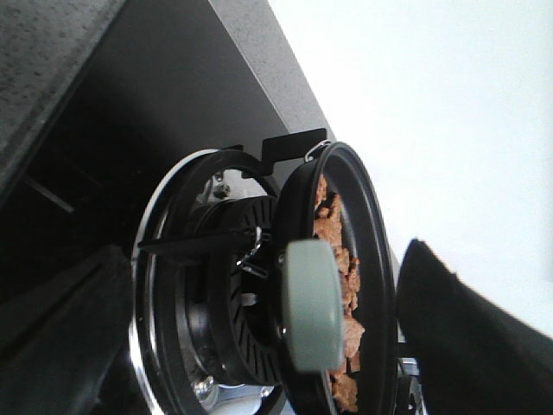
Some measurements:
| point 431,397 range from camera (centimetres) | 8.9 |
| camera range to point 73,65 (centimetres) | 19.5 |
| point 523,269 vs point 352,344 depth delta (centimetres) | 47.7 |
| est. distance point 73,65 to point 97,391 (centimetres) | 15.6 |
